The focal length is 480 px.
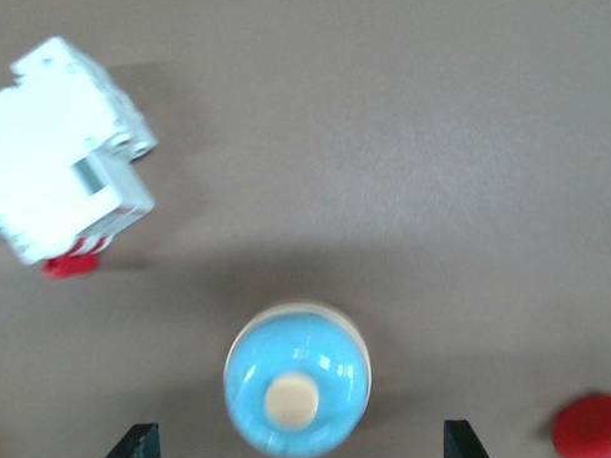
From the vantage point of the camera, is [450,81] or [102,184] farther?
[450,81]

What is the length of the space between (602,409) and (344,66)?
0.607ft

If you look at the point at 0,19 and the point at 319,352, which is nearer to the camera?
the point at 319,352

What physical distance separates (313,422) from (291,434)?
0.035 ft

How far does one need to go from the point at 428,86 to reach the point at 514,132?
4.3 cm

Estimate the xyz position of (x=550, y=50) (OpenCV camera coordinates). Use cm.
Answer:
(10.7, -7.8, 20.9)

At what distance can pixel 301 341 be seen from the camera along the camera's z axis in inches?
7.47

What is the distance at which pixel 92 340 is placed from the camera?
222 millimetres

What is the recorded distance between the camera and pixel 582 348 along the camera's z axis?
0.21 metres

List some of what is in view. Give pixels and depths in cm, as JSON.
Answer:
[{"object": "bell", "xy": [296, 382], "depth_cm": 18.2}]

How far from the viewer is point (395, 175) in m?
0.21

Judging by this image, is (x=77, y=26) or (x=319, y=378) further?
(x=77, y=26)

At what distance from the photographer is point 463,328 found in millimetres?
211

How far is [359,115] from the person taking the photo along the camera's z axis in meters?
0.21

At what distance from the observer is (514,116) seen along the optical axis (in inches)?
8.25

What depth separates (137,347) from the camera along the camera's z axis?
0.22 m

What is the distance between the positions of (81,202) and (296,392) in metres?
0.11

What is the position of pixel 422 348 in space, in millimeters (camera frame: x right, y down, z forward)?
(53, 54, 212)
